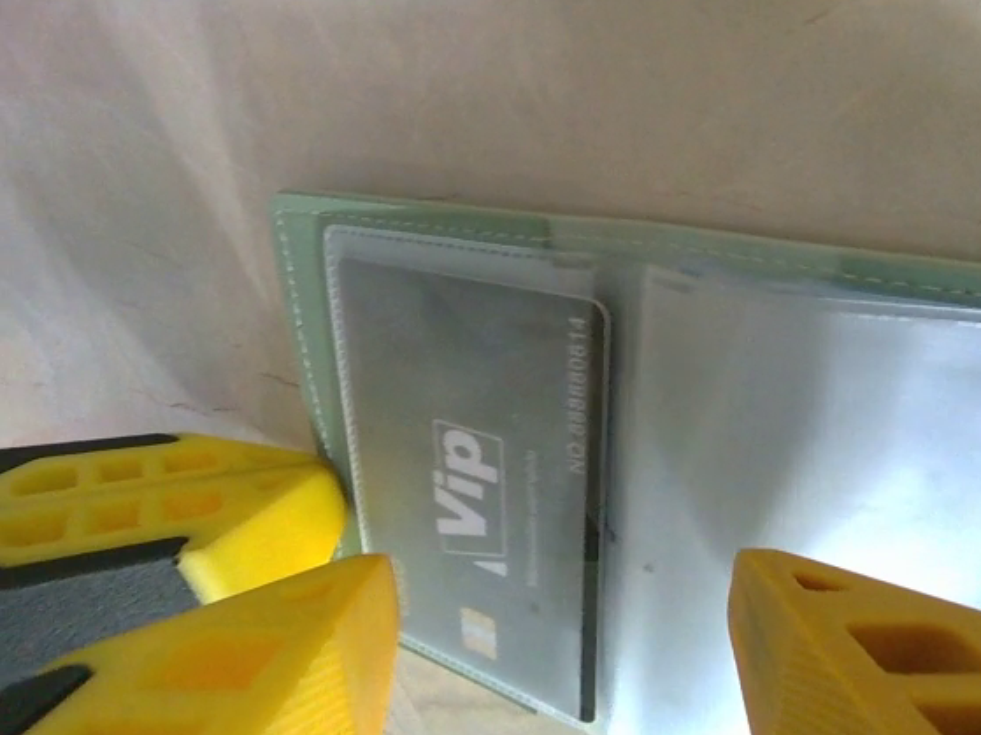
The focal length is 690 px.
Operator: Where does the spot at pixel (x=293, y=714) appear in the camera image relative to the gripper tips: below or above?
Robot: below
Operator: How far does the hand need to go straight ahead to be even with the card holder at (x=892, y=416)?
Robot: 6 mm
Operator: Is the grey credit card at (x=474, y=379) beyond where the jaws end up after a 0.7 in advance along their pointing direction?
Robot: yes
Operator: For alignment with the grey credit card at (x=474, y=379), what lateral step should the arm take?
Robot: 14 mm left
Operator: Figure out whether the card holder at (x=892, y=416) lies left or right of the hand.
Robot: right
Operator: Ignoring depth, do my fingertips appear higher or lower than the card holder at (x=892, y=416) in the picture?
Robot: lower
